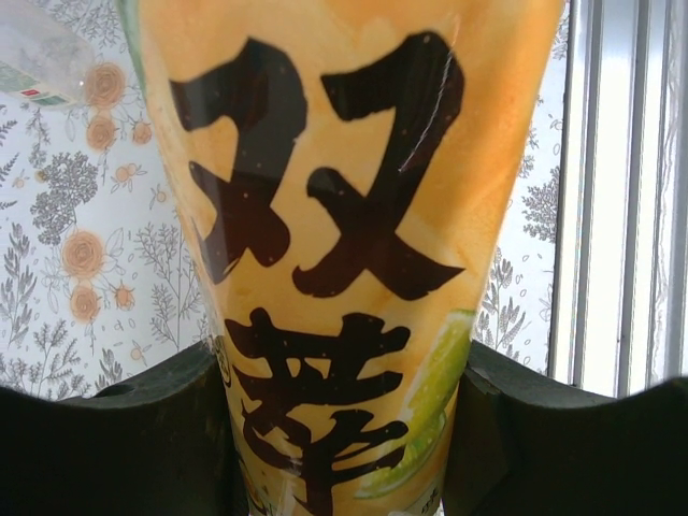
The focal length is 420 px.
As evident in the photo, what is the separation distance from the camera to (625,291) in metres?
0.289

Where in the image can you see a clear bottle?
(43, 54)

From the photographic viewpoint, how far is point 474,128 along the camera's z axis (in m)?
0.053

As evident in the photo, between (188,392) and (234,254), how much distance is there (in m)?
0.030

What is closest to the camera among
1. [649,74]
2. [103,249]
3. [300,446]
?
[300,446]

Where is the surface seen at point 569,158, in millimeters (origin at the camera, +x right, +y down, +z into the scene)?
(163, -71, 297)

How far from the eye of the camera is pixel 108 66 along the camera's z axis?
361mm

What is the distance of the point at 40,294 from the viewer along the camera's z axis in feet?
1.200

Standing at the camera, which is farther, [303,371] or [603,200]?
[603,200]

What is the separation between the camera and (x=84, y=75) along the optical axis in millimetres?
362

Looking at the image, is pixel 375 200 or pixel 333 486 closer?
pixel 375 200

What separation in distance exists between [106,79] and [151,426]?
39.1 cm

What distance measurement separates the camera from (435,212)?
5.8 cm

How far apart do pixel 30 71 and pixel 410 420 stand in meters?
0.373

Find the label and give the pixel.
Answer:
(344, 247)

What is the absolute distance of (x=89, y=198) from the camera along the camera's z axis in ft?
1.182

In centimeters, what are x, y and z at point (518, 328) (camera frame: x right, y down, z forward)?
(12.8, 5.0, 30.0)

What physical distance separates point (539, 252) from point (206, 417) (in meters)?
0.278

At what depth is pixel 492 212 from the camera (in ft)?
0.202
